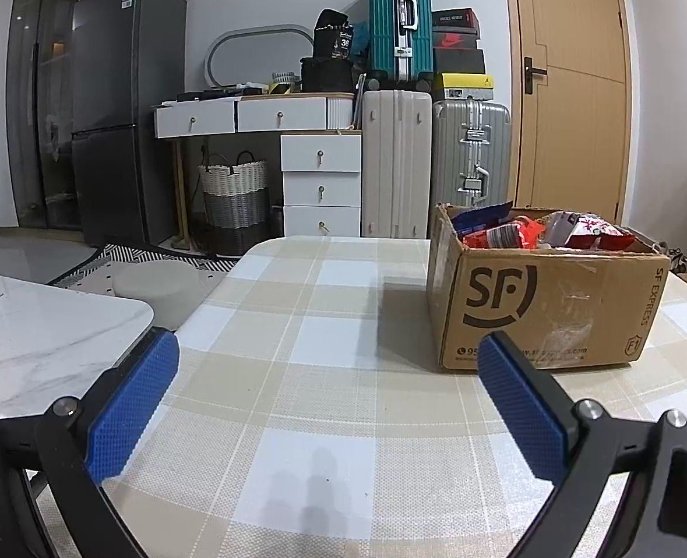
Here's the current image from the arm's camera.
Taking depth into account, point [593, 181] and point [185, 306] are 8.0 ft apart.
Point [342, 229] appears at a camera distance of 5.2 ft.
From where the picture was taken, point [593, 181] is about 6.3 ft away.
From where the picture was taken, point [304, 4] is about 5.0 ft away.
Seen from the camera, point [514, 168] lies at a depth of 6.3 ft.
